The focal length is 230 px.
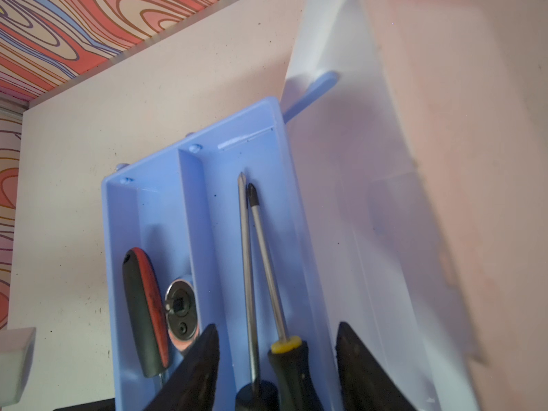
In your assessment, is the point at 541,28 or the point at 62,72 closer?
the point at 541,28

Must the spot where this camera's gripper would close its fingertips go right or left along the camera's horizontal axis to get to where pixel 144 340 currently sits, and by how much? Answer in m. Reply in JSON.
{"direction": "left", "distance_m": 0.076}

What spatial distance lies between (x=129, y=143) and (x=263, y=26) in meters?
0.274

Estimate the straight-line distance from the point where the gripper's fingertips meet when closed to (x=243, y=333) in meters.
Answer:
0.045

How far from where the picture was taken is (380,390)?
0.200ft

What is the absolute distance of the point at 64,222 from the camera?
0.437m

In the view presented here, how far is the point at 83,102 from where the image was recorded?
451mm

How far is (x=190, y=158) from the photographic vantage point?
14.7cm

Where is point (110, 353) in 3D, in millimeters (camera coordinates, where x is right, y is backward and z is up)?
(-256, -357, -217)

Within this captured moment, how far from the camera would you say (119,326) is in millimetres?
138

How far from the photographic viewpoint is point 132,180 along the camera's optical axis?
16.2 cm

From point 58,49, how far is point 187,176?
530 millimetres

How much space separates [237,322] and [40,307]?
54.1cm

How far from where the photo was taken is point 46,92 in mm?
541

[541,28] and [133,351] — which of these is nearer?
[133,351]

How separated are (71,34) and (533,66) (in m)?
0.640

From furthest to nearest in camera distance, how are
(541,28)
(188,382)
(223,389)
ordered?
(541,28) > (223,389) > (188,382)

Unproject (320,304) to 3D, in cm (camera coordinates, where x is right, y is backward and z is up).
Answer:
(1.9, -9.6, -3.9)

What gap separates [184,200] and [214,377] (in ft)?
0.276

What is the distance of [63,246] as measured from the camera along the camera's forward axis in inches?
17.01

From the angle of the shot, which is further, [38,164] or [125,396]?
[38,164]

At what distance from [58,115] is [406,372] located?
0.713 meters

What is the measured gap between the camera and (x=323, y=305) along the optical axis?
0.096 metres

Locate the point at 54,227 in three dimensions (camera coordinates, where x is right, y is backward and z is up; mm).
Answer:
(-430, -448, -41)

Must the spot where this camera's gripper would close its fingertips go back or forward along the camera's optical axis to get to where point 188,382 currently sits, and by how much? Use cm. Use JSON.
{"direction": "back", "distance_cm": 2.9}

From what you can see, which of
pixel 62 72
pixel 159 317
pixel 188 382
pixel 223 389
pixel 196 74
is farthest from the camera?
pixel 62 72

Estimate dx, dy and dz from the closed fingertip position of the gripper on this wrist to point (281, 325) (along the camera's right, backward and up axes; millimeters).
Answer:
(5, -22, -7)
